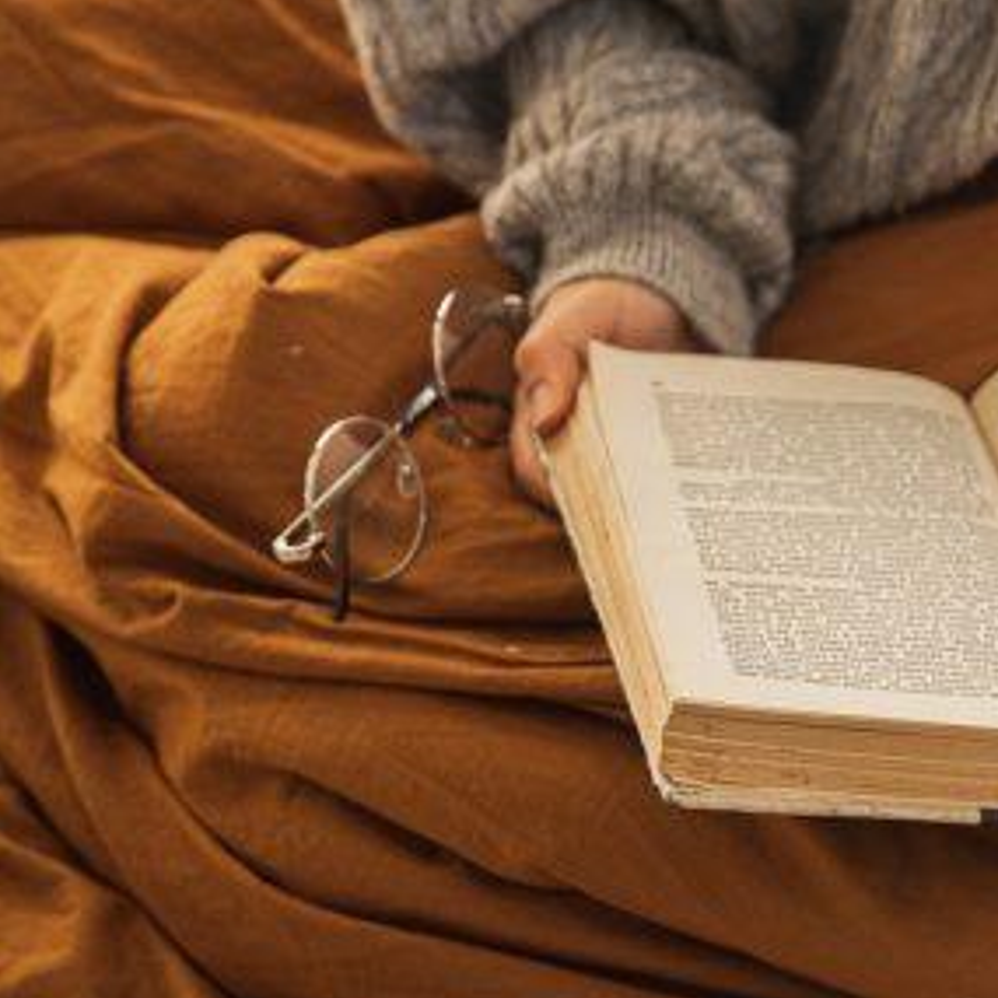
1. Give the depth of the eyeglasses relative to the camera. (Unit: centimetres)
102.4
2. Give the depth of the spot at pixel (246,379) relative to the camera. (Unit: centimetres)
102.6
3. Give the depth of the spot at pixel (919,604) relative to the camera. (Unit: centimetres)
91.0
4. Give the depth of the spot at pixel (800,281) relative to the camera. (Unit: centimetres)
110.4
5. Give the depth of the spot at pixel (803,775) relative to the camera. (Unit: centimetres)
87.2
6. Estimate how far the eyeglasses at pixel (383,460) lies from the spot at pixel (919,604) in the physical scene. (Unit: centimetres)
20.4
